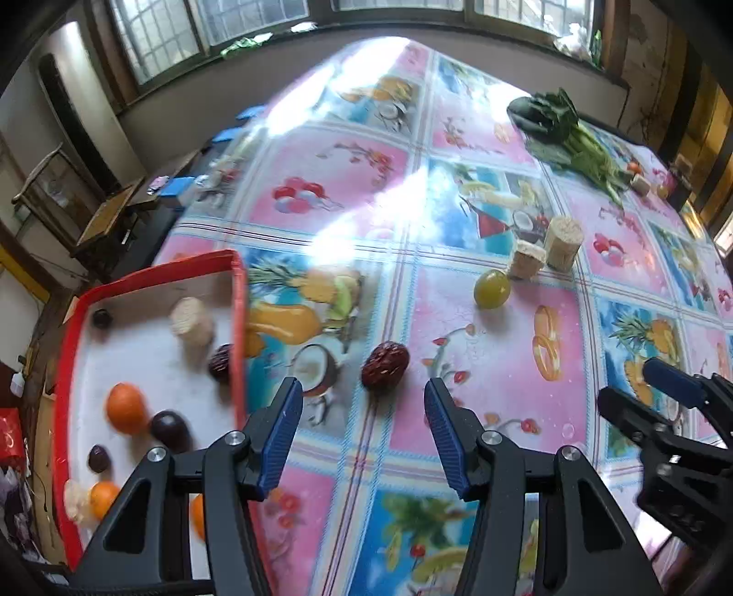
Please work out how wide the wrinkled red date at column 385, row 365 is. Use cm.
2.1 cm
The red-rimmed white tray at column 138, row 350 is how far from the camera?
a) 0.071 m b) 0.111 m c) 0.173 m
c) 0.173 m
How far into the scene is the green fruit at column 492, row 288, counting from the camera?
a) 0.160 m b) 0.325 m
a) 0.160 m
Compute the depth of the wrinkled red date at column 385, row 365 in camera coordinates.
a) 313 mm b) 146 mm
b) 146 mm
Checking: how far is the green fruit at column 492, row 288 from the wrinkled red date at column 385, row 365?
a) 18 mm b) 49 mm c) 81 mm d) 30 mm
c) 81 mm
